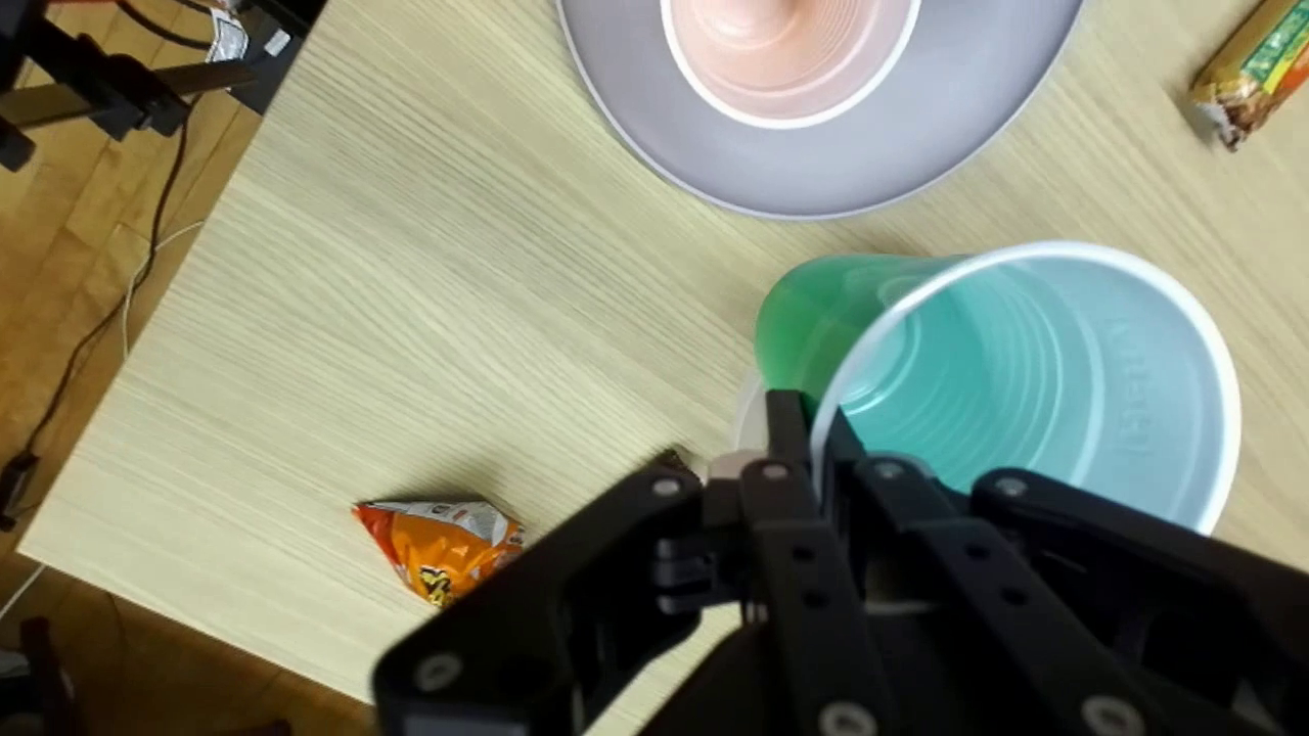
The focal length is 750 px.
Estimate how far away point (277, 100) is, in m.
0.38
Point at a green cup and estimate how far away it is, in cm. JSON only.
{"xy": [1029, 356], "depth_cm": 19.4}
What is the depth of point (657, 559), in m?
0.11
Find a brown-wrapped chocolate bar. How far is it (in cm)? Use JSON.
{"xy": [1256, 70], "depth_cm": 38.3}
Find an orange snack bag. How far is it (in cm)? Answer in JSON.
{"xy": [447, 543], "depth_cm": 45.7}
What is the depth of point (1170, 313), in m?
0.14
